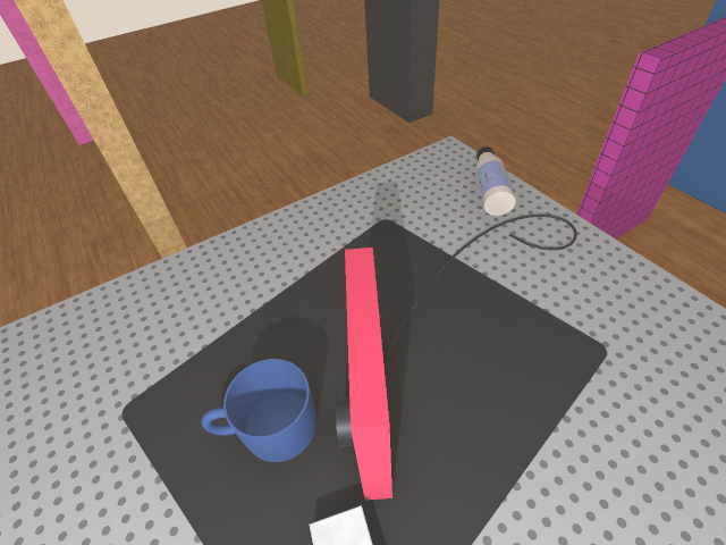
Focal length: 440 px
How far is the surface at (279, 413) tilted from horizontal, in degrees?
~0°

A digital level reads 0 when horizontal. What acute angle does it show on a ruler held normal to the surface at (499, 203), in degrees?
~0°

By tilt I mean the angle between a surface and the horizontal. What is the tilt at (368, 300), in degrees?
~0°

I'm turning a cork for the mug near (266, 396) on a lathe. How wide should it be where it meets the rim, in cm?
~7.8 centimeters

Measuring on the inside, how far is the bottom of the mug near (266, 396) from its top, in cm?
~6.5 centimeters

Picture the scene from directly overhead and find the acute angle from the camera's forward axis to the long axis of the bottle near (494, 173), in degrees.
~5°

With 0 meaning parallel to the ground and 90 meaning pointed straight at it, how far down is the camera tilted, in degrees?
~47°

